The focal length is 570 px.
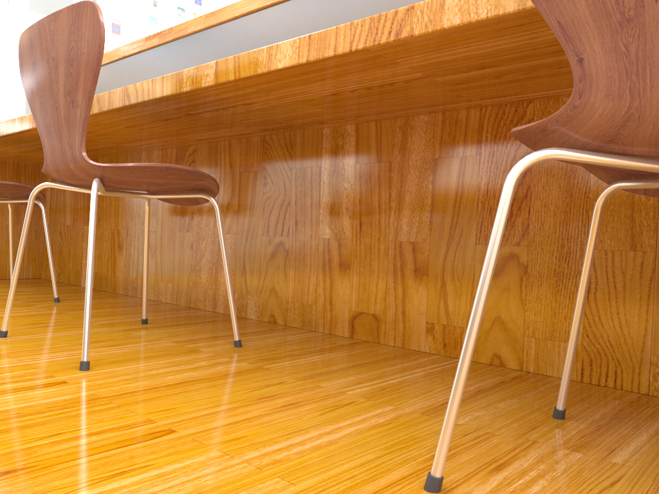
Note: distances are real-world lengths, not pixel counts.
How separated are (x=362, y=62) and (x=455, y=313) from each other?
1.99 ft

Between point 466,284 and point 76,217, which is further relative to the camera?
point 76,217

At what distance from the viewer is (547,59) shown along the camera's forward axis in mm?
909

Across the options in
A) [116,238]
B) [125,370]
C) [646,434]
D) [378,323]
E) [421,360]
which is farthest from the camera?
[116,238]

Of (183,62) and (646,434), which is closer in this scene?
(646,434)

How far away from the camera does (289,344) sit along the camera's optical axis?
137 centimetres

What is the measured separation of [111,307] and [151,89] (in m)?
0.87

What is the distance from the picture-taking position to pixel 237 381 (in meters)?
1.01

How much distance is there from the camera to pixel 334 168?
153 cm

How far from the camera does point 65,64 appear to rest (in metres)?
1.12

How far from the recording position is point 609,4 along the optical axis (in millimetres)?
511

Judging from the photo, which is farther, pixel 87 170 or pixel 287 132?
pixel 287 132

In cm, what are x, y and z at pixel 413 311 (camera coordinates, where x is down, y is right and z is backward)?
(15, 20, -136)

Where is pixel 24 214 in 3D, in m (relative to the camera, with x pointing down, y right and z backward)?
(-0.16, -1.46, -2.73)

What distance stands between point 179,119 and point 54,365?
2.38 ft

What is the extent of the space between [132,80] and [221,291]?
1055 mm

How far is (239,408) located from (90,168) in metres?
0.60

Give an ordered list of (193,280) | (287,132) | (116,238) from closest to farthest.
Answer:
1. (287,132)
2. (193,280)
3. (116,238)

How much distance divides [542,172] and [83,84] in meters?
0.92

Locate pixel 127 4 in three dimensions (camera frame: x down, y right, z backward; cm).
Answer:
(-352, -293, -830)

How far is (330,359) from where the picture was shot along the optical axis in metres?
1.22

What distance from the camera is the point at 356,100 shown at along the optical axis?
1.23 metres

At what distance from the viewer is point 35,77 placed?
1218 mm
